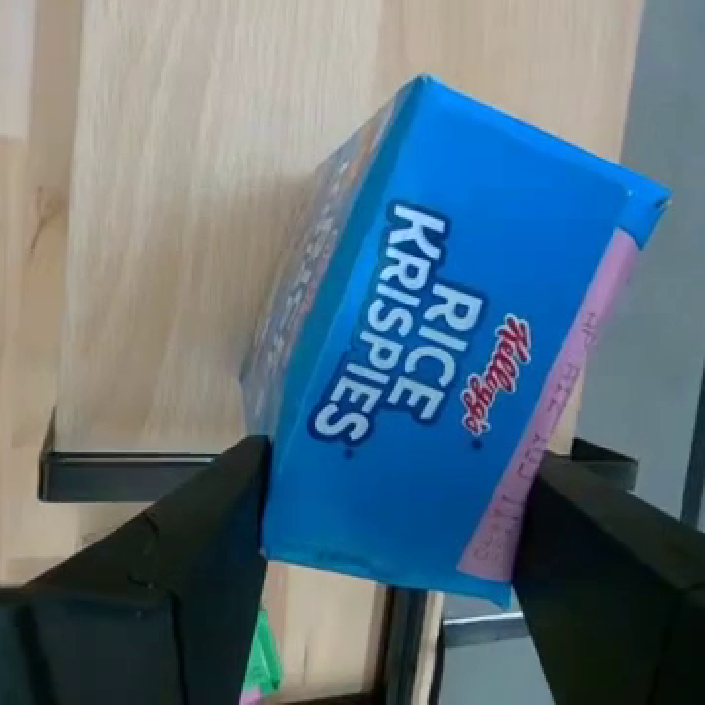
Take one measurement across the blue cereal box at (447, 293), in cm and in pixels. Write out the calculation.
Physical size ≈ 7.0 cm
Opposite edges: (337, 570), (517, 121)
Apparent size = √((517 − 337)² + (570 − 121)²) = 484 px
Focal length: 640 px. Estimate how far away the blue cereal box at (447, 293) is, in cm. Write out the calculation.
Depth = focal length × physical size ÷ apparent size = 640 × 7.0 ÷ 484 = 9.3 cm
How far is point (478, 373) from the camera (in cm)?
9.0
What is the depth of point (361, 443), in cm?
9.2
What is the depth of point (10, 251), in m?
0.310
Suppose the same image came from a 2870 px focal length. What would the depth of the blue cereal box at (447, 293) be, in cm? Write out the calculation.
Depth = focal length × physical size ÷ apparent size = 2870 × 7.0 ÷ 484 = 41.5 cm
